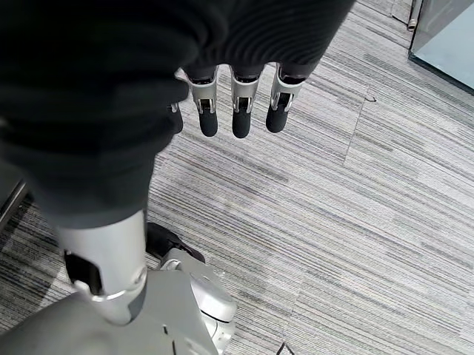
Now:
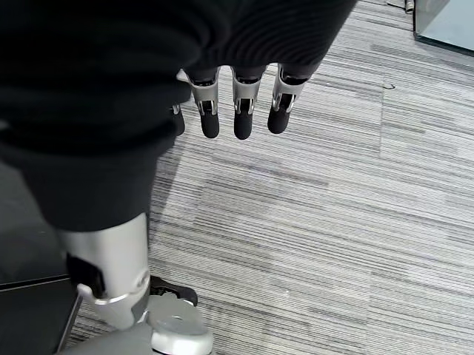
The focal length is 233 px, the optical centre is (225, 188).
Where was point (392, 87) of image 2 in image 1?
[374, 100]
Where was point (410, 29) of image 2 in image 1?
[407, 47]
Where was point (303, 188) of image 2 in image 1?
[263, 179]
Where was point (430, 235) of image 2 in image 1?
[370, 248]
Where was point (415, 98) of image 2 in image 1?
[392, 116]
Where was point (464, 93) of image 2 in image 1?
[440, 121]
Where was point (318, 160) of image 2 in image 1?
[285, 155]
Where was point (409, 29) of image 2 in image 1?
[406, 46]
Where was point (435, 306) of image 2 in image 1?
[358, 313]
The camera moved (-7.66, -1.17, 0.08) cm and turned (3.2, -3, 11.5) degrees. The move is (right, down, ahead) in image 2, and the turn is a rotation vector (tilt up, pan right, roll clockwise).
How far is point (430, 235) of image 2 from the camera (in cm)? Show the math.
Match in image 1: (370, 248)
Lens distortion: small
Corrected for the turn = (370, 248) rotated by (-3.2, 3, -11.5) degrees = (400, 231)
Parallax in x = 400 − 430 = -30 px
Pixels from centre = 400 − 225 = 175 px
Depth = (focal length × move right − pixels from centre × move ahead) / parallax = (233 × (-7.66) − 175 × 0.08) / (-30) = (-1784.78 − 14) / (-30) = -1798.78 / (-30) = 60.0 cm
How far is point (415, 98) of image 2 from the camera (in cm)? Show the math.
Match in image 1: (392, 116)
Lens distortion: small
Corrected for the turn = (392, 116) rotated by (-3.2, 3, -11.5) degrees = (390, 94)
Parallax in x = 390 − 415 = -25 px
Pixels from centre = 390 − 225 = 165 px
Depth = (focal length × move right − pixels from centre × move ahead) / parallax = (233 × (-7.66) − 165 × 0.08) / (-25) = (-1784.78 − 13.2) / (-25) = -1797.98 / (-25) = 71.9 cm
